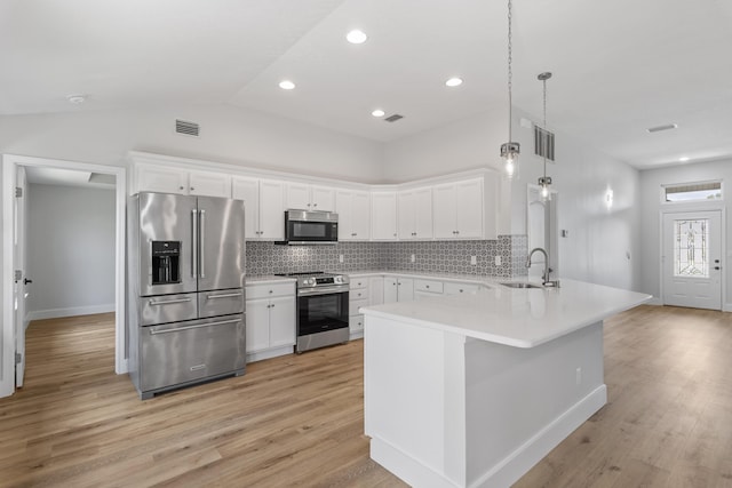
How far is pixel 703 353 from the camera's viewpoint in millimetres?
4617

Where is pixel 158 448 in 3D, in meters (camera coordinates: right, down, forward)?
(-1.39, 1.37, 2.53)

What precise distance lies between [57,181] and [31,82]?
4770 millimetres

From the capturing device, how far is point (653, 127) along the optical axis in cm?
581

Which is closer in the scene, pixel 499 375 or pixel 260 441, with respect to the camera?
pixel 499 375

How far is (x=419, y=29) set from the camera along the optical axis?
10.1 ft

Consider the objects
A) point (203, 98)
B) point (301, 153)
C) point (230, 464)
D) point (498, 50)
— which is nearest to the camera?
point (230, 464)

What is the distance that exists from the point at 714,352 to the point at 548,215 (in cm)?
257

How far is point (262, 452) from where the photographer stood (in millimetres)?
2480

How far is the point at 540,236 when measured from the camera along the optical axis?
17.9 ft

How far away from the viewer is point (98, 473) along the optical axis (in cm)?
226

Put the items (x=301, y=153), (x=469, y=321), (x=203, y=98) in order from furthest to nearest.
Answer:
1. (x=301, y=153)
2. (x=203, y=98)
3. (x=469, y=321)

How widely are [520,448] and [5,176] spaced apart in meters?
4.74

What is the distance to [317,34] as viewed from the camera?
316 centimetres

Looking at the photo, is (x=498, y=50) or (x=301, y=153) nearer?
(x=498, y=50)

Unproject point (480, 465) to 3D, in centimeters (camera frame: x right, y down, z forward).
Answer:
(60, 116, 197)

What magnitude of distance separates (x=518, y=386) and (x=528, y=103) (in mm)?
3895

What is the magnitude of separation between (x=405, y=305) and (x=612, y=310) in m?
1.20

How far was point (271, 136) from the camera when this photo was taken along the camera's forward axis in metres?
5.23

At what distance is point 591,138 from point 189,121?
6.23m

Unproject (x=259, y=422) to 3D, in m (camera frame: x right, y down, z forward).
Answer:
(-0.82, 1.37, 2.89)

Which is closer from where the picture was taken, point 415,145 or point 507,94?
point 507,94

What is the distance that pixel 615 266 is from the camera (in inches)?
293
